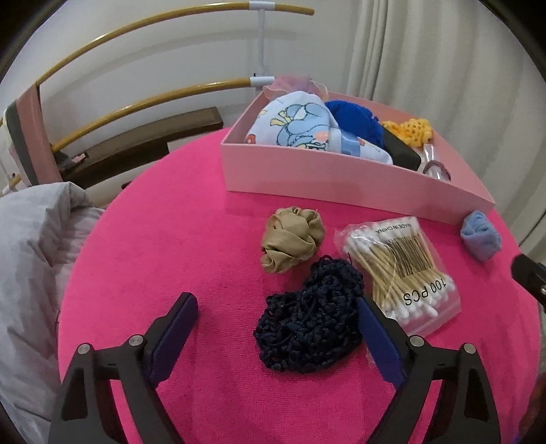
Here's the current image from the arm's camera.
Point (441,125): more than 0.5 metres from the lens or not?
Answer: yes
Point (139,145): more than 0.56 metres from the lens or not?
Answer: yes
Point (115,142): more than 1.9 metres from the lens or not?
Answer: no
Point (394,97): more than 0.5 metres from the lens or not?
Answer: yes
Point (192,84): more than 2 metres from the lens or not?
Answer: no
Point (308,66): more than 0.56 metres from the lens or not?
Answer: yes
